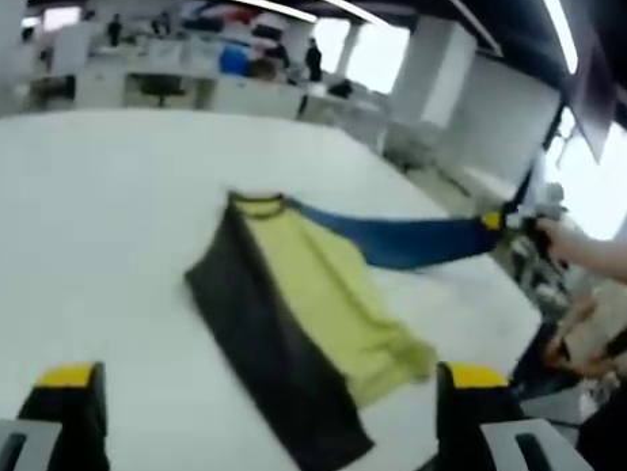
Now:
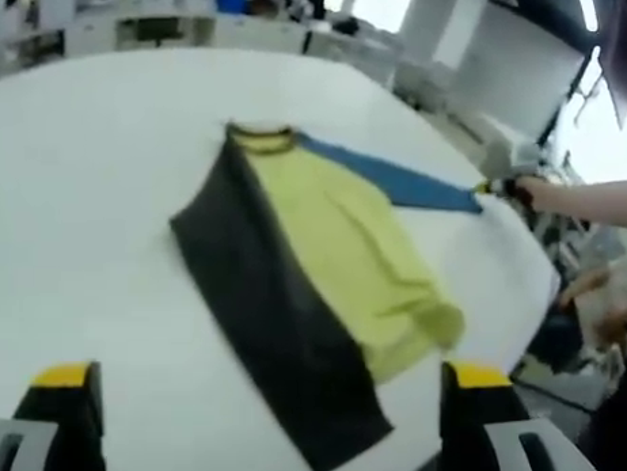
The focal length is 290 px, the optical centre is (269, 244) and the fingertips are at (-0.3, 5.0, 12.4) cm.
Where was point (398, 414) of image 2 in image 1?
[378, 432]
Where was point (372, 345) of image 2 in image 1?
[354, 376]
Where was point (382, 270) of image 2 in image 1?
[359, 315]
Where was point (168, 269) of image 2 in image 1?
[181, 315]
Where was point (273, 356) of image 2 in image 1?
[271, 385]
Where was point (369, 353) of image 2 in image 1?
[351, 382]
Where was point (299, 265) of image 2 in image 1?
[290, 310]
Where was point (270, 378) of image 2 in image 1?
[269, 403]
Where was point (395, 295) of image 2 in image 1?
[372, 335]
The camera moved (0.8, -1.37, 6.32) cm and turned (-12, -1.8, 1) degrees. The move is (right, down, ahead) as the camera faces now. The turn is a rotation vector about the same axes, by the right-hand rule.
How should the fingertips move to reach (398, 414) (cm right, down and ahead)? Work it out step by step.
Same point in image 1: (378, 432)
Lens distortion: too large to triangulate
Estimated depth ≈ 23.0 cm
Right of the camera ≈ 12.8 cm
Down from the camera ≈ 16.8 cm
From the fingertips = (right, down, depth) - fingertips = (12.8, 16.8, 23.0) - (-0.3, 5.0, 12.4) = (13.1, 11.8, 10.6) cm
Is that point where the fingertips would close? no
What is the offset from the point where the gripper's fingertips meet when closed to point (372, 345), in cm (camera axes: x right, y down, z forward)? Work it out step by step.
Same point in image 1: (354, 376)
Lens distortion: too large to triangulate
Estimated depth ≈ 24.4 cm
Right of the camera ≈ 9.6 cm
Down from the camera ≈ 9.3 cm
From the fingertips = (right, down, depth) - fingertips = (9.6, 9.3, 24.4) - (-0.3, 5.0, 12.4) = (9.9, 4.3, 12.0) cm
Is that point where the fingertips would close? no
